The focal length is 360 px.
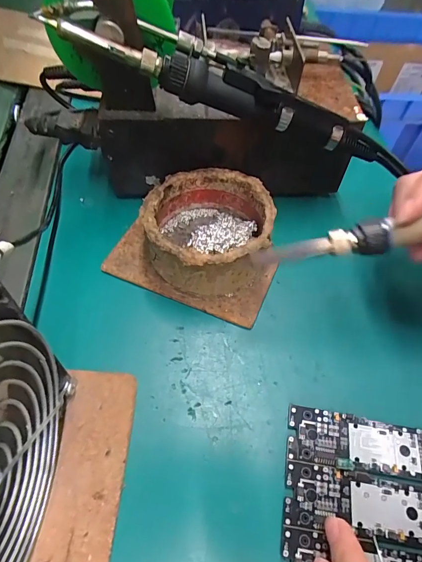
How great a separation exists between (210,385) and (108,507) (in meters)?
0.08

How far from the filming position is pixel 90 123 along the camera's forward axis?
0.25 meters

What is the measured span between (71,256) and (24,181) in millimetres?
89

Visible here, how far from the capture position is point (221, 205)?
0.921 feet

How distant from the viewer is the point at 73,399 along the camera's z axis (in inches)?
7.81

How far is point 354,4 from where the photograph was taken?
55.04 inches

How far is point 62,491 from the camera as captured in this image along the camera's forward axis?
0.17 metres

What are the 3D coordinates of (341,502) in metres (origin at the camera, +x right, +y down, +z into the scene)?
(0.065, 0.111, 0.174)

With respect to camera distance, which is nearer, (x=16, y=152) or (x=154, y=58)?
(x=154, y=58)

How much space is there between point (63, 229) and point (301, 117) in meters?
0.18

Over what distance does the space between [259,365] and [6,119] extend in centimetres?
31.6

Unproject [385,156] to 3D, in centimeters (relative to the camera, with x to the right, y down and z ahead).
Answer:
(12.4, -8.9, 25.2)

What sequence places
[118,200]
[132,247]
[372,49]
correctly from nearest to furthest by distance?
[132,247] → [118,200] → [372,49]

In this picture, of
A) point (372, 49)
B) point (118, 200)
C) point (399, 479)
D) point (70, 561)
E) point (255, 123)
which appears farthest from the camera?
point (372, 49)

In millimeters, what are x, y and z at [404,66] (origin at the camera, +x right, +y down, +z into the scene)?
(603, -664, 1107)

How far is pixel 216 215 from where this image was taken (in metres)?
0.28

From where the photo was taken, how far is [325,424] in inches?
7.69

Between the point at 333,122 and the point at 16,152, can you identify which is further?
the point at 16,152

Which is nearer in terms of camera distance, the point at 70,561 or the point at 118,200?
the point at 70,561

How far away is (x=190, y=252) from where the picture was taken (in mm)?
211

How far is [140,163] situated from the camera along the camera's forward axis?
10.31 inches

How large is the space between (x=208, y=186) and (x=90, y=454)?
0.19 meters

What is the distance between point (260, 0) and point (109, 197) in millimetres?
252
